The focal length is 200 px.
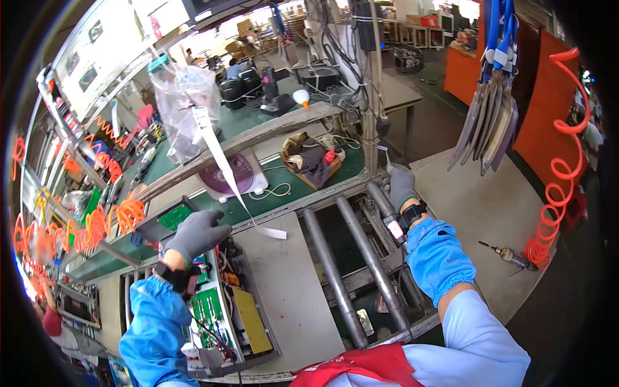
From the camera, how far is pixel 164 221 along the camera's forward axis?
0.48m

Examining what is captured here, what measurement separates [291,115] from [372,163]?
0.40m

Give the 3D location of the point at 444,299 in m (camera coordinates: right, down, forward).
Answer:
(0.226, 0.186, 0.241)

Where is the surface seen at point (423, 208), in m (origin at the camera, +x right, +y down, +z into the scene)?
(0.242, 0.041, 0.378)

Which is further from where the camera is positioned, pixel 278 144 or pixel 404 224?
pixel 278 144

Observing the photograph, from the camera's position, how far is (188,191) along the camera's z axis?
3.477ft

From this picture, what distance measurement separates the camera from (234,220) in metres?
0.86

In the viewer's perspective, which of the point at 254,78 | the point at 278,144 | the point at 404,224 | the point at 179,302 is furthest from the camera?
the point at 278,144

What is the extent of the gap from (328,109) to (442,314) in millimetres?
593

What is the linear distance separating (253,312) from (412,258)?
1.704 feet

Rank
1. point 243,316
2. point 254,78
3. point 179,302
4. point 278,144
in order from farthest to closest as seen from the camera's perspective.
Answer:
1. point 278,144
2. point 254,78
3. point 243,316
4. point 179,302

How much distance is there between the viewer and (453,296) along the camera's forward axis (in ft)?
0.74

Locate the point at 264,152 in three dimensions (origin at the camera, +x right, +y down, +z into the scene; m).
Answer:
(-0.293, -0.233, 1.205)

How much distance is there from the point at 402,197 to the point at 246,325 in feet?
1.75

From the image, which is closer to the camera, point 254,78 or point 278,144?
point 254,78

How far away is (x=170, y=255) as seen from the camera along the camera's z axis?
9.21 inches

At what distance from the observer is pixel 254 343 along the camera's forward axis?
1.345ft

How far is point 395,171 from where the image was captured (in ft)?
1.45

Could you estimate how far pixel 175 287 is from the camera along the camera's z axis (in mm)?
223

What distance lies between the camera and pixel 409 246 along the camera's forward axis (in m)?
0.35

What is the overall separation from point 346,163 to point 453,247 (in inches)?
27.33

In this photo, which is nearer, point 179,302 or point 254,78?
point 179,302

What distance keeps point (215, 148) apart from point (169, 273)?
30.6 centimetres
